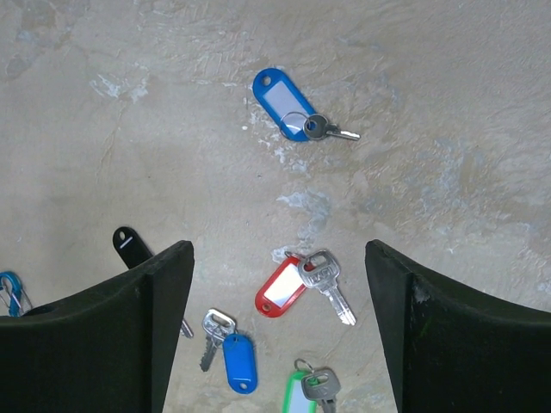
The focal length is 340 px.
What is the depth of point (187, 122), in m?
0.22
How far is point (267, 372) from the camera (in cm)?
24.0
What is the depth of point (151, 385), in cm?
10.1
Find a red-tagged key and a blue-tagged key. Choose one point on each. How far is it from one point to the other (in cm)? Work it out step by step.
Red-tagged key: at (284, 287), depth ~ 22.0 cm
Blue-tagged key: at (239, 361), depth ~ 24.0 cm
Difference across the image ~ 6.6 cm
Depth difference = 24.0 - 22.0 = 2.0 cm
Distance = sqrt(difference across the image**2 + depth difference**2) = sqrt(6.6**2 + 2.0**2) = 6.9 cm
